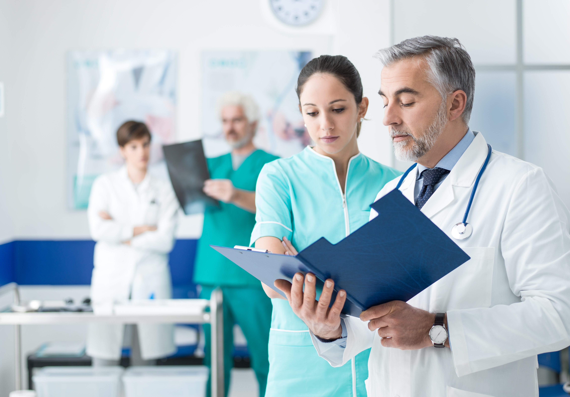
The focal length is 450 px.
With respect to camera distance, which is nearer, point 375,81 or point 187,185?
point 375,81

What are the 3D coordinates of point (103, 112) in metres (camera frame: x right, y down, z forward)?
(-1.40, -0.66, 3.51)

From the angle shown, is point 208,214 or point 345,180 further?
point 208,214

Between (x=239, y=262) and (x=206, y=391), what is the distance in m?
2.15

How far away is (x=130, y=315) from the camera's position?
230cm

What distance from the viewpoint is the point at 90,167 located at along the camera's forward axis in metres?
3.52

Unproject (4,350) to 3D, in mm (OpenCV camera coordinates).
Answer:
(-1902, 1033, 3072)

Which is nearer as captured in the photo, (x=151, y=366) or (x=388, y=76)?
(x=388, y=76)

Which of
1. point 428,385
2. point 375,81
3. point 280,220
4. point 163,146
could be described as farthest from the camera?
point 163,146

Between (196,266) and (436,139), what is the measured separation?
6.63 feet

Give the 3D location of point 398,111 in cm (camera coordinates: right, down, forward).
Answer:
(26, -20, 104)

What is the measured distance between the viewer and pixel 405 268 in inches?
29.9

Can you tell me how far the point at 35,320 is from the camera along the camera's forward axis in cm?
232

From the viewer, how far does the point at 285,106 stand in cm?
354

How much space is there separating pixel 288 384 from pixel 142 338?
1.77 m

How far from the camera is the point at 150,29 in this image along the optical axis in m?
3.52

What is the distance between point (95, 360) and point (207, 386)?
0.72 meters

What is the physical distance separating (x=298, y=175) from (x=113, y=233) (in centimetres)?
182

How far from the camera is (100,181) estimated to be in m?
2.98

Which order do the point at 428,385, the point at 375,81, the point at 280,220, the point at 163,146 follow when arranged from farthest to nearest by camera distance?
1. the point at 163,146
2. the point at 375,81
3. the point at 280,220
4. the point at 428,385

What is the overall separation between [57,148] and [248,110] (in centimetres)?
169

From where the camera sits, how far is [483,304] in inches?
35.1

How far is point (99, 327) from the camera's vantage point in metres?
2.81
